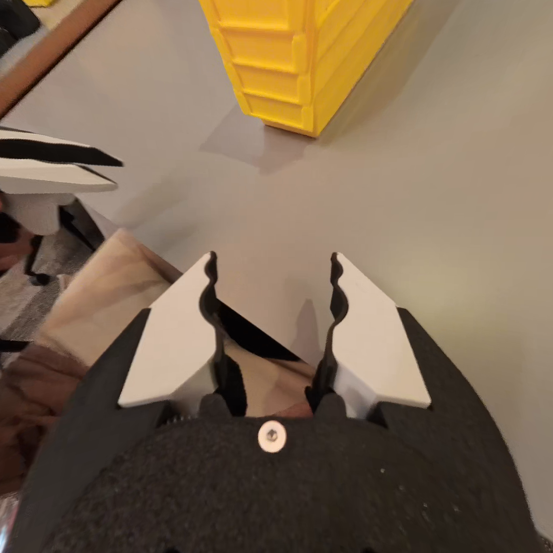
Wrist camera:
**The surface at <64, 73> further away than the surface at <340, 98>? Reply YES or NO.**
YES

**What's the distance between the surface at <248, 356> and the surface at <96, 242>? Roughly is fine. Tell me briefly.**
~137 cm

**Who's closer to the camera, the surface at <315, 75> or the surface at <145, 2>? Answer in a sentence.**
It's the surface at <315, 75>.

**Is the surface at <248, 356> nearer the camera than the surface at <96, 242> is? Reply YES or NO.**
YES

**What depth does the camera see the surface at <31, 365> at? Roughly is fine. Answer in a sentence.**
It's 28 cm away.

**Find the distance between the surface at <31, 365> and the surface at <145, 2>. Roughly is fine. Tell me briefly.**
Roughly 75 cm.

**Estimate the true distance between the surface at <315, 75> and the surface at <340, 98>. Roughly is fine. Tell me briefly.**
8 cm

